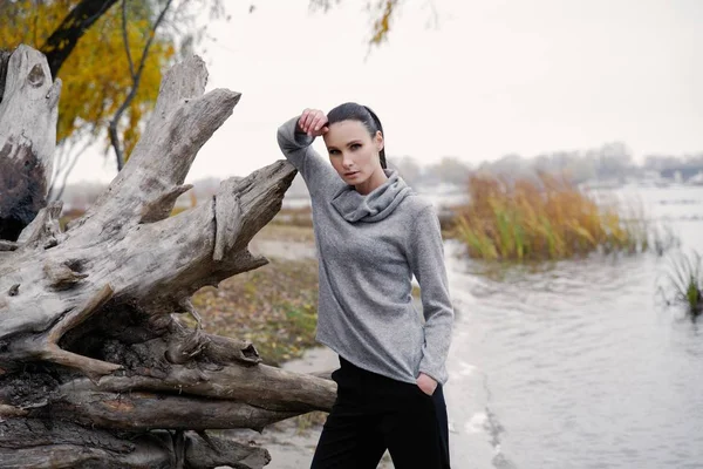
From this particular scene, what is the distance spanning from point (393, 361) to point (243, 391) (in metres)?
1.12

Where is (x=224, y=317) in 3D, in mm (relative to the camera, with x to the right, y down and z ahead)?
(-1340, 870, 8203)

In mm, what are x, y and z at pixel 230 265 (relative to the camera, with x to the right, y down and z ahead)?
(-548, 140, 3520)

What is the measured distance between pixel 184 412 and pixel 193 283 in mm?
594

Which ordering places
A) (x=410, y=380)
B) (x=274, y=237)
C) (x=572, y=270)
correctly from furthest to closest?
(x=274, y=237)
(x=572, y=270)
(x=410, y=380)

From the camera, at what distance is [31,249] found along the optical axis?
361cm

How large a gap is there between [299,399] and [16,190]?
1977mm

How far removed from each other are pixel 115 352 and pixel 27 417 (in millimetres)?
457

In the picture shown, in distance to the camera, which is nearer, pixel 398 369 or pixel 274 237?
pixel 398 369

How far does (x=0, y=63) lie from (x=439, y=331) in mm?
3442

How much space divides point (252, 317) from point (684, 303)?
553 centimetres

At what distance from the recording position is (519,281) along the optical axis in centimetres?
1282

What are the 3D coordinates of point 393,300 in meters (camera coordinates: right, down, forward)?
(0.16, 0.25, 2.91)

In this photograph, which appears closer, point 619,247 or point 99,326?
point 99,326

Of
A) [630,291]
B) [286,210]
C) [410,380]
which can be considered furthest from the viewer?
[286,210]

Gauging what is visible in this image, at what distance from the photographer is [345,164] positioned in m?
2.96

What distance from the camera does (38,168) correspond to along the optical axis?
4480 millimetres

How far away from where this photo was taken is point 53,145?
15.2 ft

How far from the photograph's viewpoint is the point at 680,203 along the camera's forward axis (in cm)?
3086

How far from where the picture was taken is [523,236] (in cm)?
1539

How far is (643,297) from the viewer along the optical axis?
36.5ft

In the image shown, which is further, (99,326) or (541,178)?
(541,178)

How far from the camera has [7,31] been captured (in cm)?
827
